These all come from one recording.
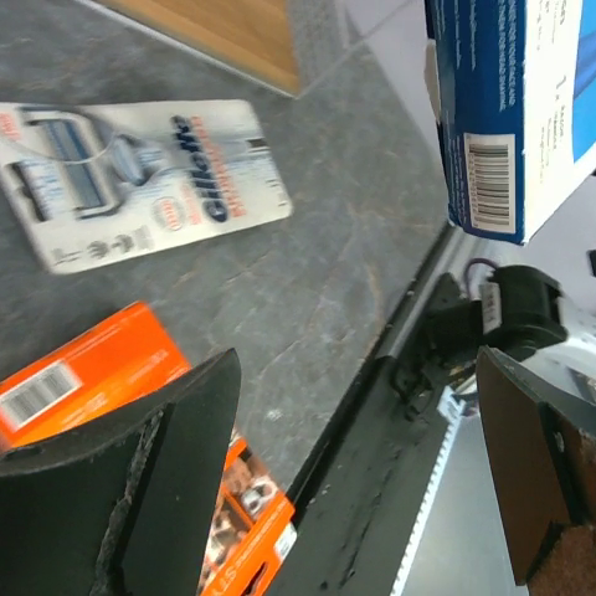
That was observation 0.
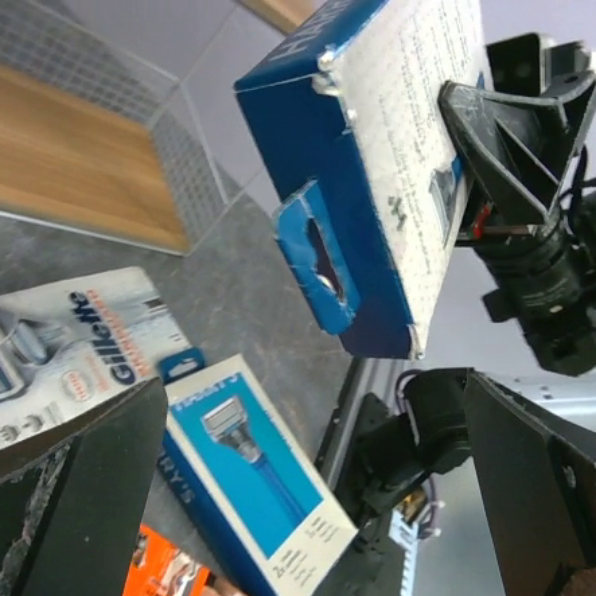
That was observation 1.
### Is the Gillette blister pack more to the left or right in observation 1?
left

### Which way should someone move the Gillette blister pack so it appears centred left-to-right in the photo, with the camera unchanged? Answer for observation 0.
right

